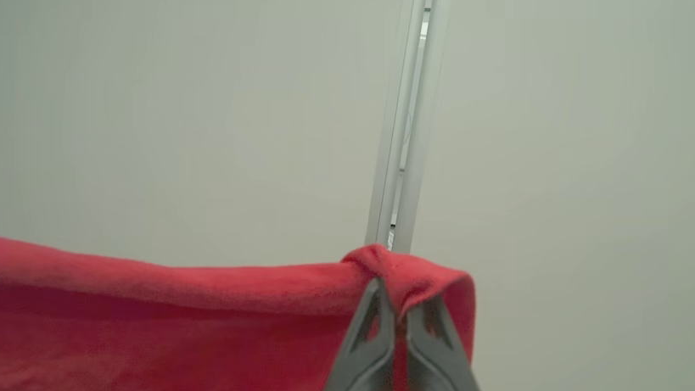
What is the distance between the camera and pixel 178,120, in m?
Roughly 0.85 metres from the viewpoint.

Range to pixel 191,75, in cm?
Depth: 86 centimetres.

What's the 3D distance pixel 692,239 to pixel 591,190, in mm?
Approximately 149 millimetres.

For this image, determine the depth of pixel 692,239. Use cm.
Its depth is about 52 centimetres.

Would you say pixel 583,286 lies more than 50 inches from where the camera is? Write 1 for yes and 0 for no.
0

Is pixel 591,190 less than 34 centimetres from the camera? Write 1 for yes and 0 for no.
0

